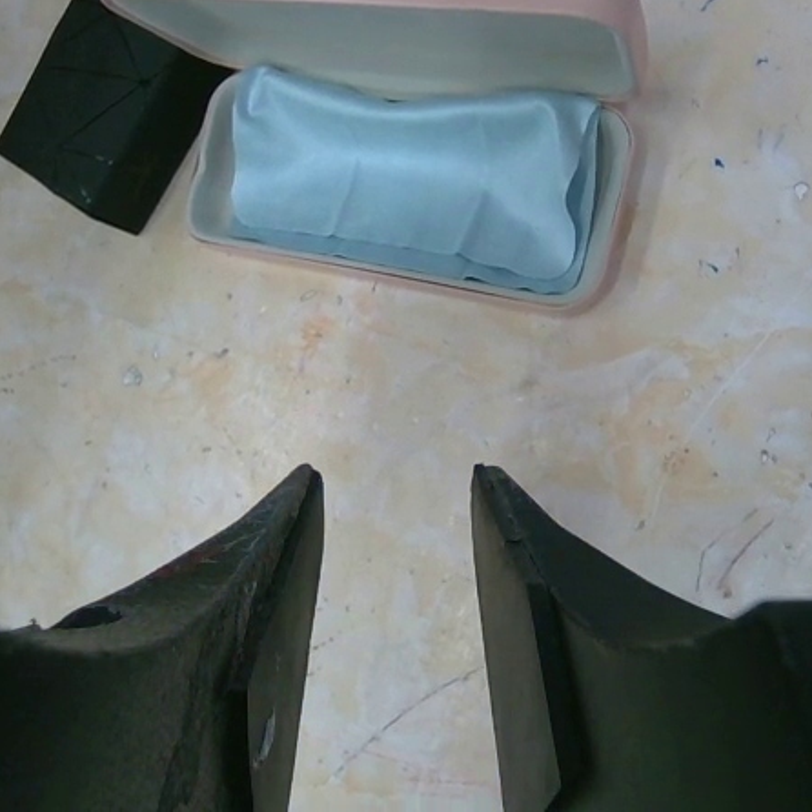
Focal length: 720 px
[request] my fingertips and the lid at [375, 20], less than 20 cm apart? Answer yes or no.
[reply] yes
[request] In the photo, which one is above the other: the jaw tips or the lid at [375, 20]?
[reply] The lid at [375, 20] appears above the jaw tips in the photo.
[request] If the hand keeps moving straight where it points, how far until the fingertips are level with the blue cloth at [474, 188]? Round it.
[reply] 0.13 m or so.
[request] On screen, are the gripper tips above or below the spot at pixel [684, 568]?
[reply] The gripper tips appear above the spot at pixel [684, 568] in the frame.
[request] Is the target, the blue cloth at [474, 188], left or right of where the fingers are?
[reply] I'm going with right.
